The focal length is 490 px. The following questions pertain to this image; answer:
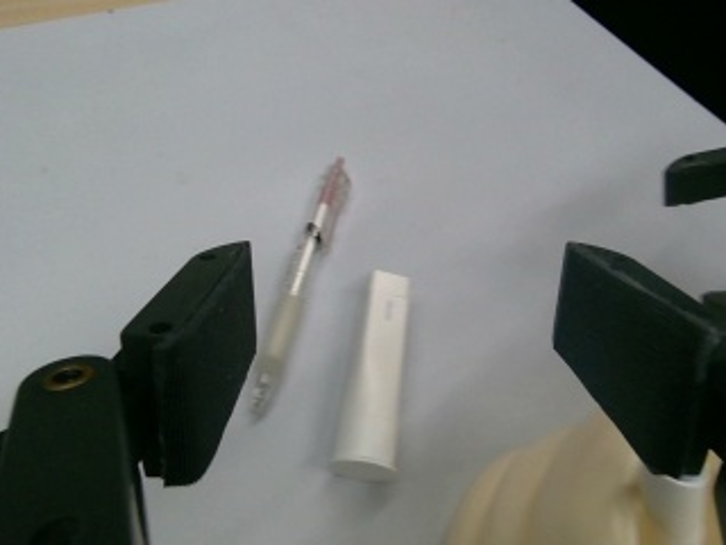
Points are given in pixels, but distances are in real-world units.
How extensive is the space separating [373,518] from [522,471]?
0.228ft

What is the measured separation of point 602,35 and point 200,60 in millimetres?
360

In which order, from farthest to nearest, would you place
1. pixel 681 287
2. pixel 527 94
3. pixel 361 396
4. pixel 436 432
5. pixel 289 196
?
pixel 527 94
pixel 681 287
pixel 289 196
pixel 436 432
pixel 361 396

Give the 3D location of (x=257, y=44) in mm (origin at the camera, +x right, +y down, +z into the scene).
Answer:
(-70, -151, 328)

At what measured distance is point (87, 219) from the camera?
0.767ft

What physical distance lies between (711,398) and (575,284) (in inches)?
1.27

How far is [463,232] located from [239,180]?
0.128 meters

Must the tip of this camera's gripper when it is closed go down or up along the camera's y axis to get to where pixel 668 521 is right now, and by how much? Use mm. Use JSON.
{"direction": "down", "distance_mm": 41}

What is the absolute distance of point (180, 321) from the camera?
7.4 cm

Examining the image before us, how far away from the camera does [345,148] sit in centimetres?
29.5

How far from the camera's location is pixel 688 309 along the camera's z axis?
0.073 meters

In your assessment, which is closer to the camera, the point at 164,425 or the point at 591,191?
the point at 164,425

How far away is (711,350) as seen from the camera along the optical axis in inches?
2.68

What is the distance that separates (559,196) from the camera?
0.316 meters

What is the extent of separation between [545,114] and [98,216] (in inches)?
11.88

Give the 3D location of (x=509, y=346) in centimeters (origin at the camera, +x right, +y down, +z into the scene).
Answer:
(7.4, 3.7, 24.8)

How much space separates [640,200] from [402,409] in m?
0.234

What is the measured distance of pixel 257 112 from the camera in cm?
29.5

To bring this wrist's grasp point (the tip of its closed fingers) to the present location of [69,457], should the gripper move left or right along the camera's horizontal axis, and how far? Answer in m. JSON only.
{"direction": "left", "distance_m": 0.045}

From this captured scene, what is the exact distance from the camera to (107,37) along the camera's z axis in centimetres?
30.1

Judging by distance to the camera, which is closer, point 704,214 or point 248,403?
point 248,403

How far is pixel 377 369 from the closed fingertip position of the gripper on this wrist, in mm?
95

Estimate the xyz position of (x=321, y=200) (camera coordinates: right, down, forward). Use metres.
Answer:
(-0.022, -0.037, 0.260)

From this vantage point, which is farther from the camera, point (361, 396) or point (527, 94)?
point (527, 94)

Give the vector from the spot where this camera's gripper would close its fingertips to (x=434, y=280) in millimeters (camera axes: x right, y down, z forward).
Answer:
(25, -3, 146)

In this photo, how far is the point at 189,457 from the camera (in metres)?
0.076

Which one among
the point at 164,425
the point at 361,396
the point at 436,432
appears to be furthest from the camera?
the point at 436,432
